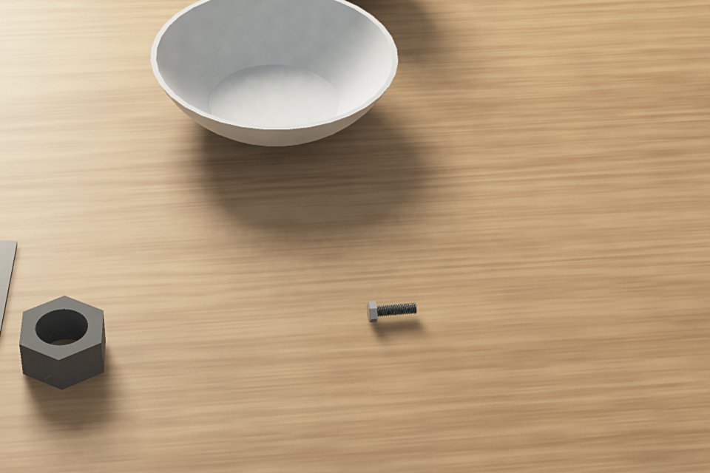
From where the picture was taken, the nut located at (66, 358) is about 810mm away.
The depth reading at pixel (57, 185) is 936mm.
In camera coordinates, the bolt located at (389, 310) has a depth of 862mm.
